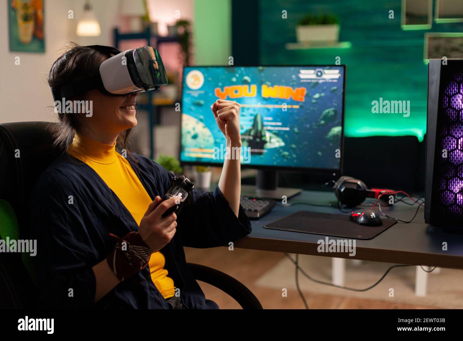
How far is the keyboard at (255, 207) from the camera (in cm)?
166.0
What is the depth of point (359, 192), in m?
1.692
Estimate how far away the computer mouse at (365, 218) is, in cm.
146.6
